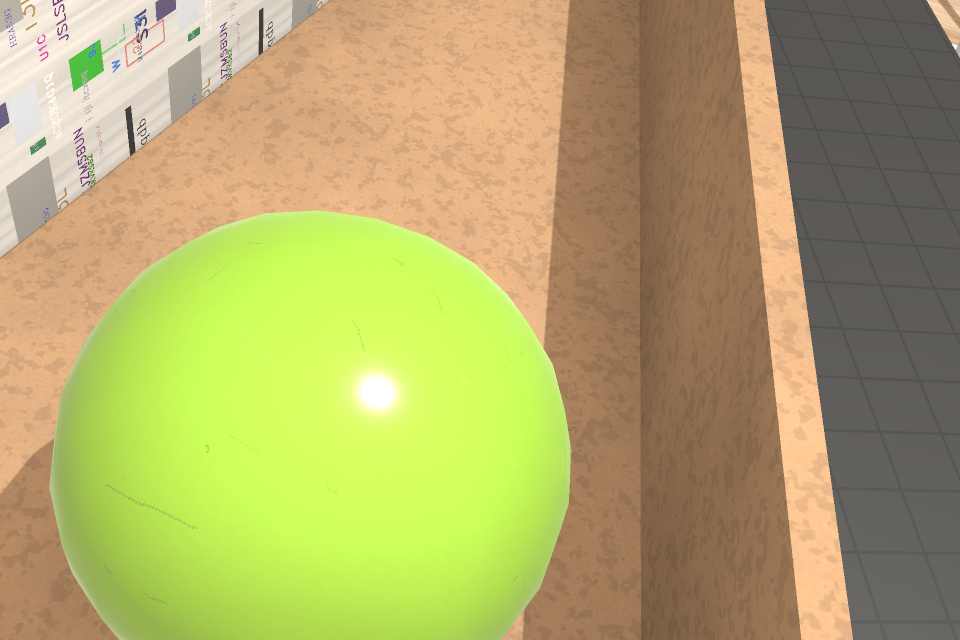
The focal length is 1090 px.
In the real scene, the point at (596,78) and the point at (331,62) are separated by 0.078 m, point to point.
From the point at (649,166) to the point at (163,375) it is 0.173 m.
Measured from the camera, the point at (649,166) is 0.285 m away.
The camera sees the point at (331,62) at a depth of 0.307 m.
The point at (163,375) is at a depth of 0.142 m.
